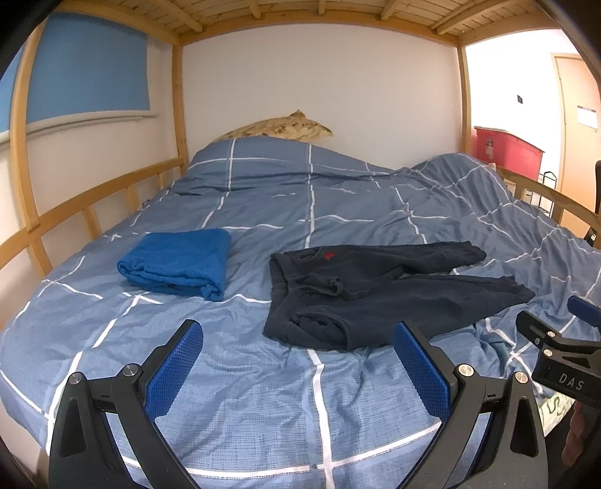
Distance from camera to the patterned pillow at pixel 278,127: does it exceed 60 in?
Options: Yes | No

No

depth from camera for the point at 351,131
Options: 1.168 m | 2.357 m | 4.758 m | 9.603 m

1.168 m

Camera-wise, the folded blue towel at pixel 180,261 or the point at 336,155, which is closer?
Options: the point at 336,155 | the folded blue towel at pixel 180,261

the folded blue towel at pixel 180,261

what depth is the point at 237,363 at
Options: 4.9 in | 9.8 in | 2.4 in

9.8 in

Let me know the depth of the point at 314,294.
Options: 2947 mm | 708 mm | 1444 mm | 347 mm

347 mm

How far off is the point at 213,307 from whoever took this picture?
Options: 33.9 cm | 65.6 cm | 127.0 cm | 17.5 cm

33.9 cm

